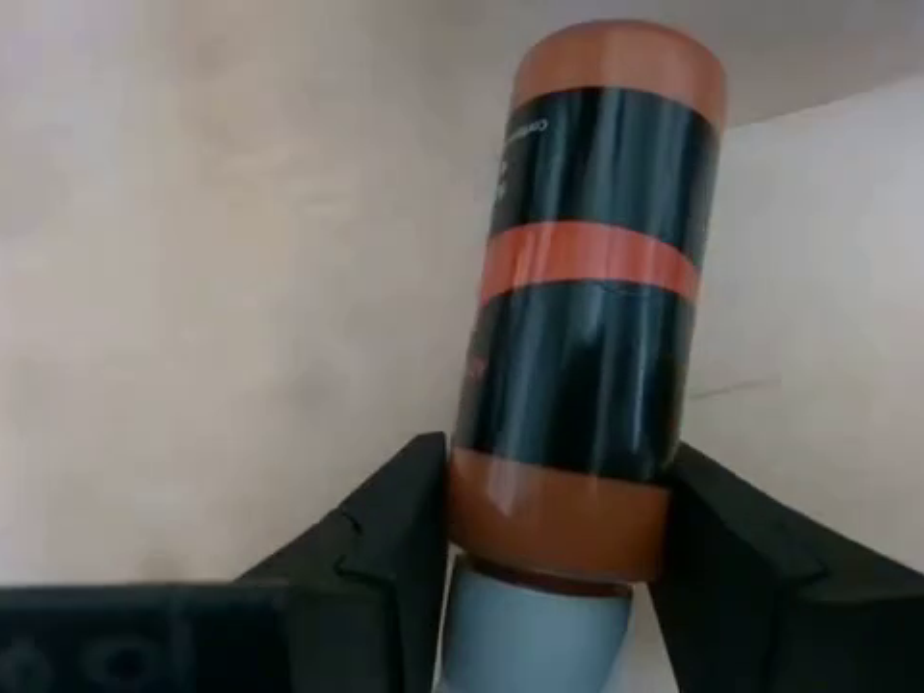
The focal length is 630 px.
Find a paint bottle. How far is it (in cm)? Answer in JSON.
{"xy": [564, 436], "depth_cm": 7.8}
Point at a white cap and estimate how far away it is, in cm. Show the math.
Location: (532, 638)
Endpoints: (445, 624), (615, 656)
Apparent size = sqrt((615 - 445)**2 + (656 - 624)**2) = 173 px
Real size ~ 2.2 cm
Depth = focal length * real size / apparent size = 630 * 2.2 / 173 = 8.0 cm
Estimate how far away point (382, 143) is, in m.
0.122
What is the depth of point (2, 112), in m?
0.131
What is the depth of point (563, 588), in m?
0.077
